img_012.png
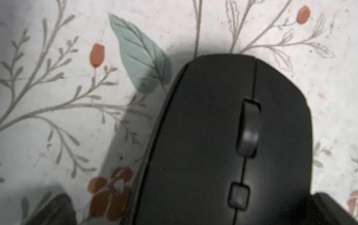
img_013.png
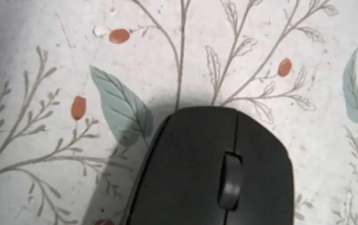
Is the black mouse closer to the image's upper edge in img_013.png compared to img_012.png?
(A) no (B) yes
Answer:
A
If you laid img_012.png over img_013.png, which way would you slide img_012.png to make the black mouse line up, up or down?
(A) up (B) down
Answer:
B
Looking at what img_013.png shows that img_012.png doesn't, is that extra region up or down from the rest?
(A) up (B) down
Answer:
A
